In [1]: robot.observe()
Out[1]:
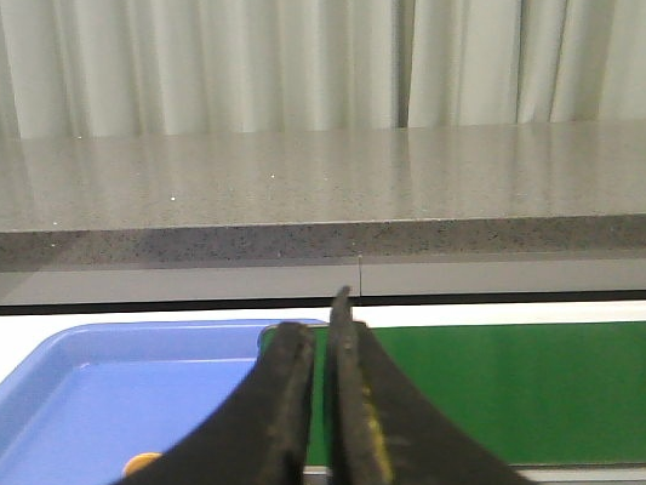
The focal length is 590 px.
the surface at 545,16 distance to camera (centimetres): 107.3
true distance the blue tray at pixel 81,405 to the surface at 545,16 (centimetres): 99.7
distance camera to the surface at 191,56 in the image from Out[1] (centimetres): 114.5
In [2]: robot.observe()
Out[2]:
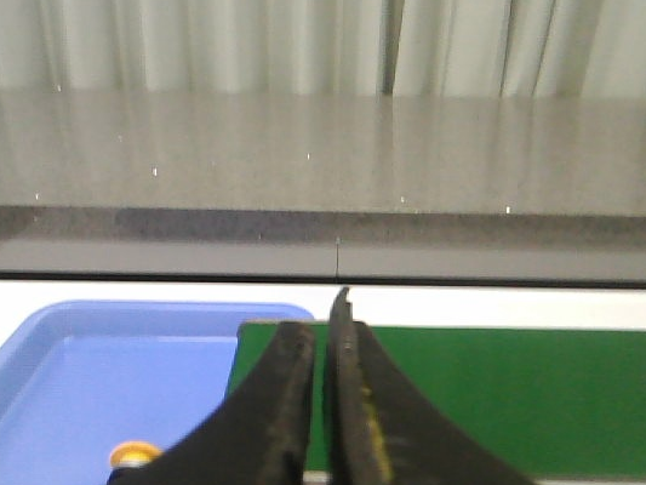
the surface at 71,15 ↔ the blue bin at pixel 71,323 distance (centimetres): 76.8
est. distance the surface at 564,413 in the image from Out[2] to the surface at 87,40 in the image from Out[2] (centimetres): 108.3
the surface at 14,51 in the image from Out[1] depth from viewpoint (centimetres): 114.0
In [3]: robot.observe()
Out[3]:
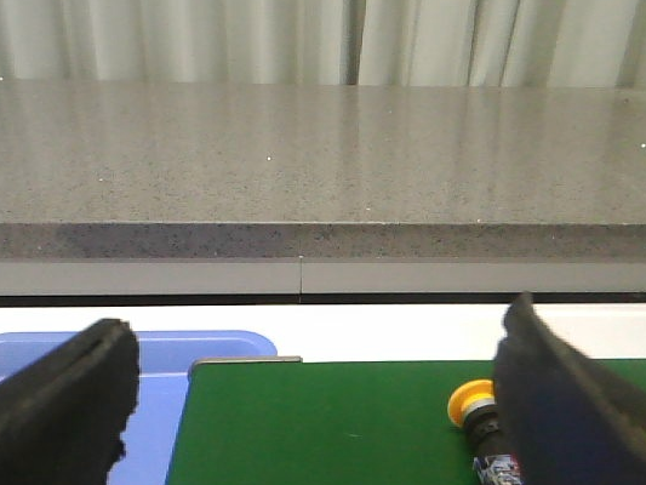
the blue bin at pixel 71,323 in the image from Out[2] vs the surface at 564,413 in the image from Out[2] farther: blue bin at pixel 71,323 in the image from Out[2]
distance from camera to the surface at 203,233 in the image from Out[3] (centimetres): 58.0
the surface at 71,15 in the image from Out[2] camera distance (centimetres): 109.9
